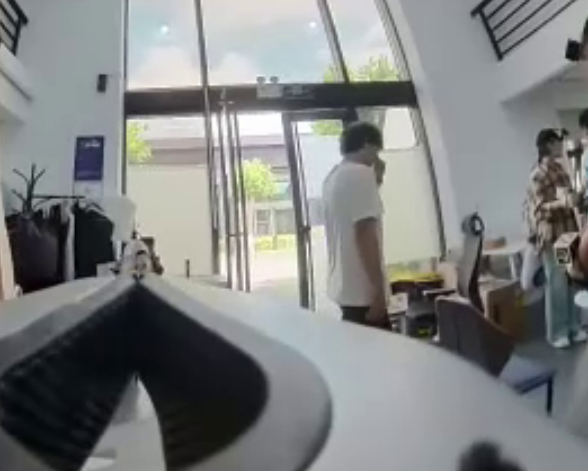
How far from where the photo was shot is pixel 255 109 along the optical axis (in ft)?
12.13

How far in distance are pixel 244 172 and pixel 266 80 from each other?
3.793ft

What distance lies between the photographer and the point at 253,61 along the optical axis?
3.77m

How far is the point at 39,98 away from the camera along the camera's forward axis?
2.68 m

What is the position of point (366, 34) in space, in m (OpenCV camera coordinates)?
(1.156, -2.552, 4.330)

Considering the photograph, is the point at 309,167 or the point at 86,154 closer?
the point at 86,154

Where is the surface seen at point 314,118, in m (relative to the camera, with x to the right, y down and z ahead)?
(0.288, -1.322, 4.004)

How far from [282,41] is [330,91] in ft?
2.85

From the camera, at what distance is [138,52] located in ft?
10.78

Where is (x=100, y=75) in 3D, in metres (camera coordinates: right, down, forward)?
(-1.967, -1.627, 2.901)

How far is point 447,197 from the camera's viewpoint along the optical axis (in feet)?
14.04

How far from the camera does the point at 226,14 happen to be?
3679 mm

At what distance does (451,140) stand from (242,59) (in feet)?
8.84

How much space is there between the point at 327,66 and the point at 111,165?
114.17 inches

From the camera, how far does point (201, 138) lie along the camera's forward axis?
3.56 metres

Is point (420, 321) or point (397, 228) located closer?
point (420, 321)

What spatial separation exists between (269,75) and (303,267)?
7.217 feet

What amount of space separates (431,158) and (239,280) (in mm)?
2776

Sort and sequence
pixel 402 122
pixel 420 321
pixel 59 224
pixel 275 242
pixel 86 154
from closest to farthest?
pixel 59 224 < pixel 86 154 < pixel 420 321 < pixel 275 242 < pixel 402 122

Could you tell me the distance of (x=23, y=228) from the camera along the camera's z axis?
2047 mm

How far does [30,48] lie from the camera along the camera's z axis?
260.3cm

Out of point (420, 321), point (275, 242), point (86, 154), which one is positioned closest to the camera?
point (86, 154)

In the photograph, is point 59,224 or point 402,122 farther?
point 402,122
